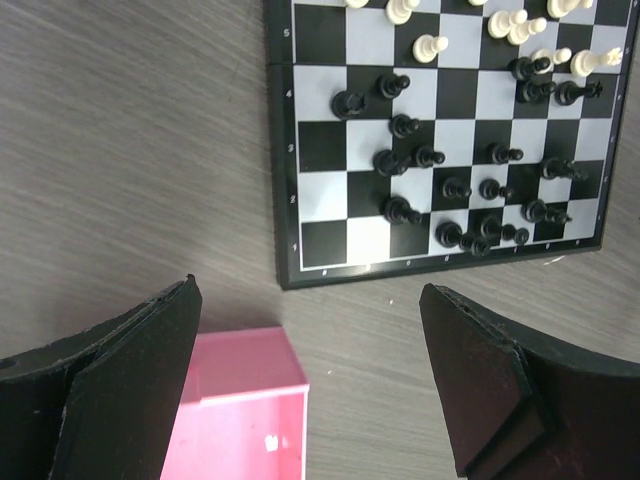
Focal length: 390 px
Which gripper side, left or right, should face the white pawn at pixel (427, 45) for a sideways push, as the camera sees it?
Right.
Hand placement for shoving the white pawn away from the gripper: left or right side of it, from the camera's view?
Left.
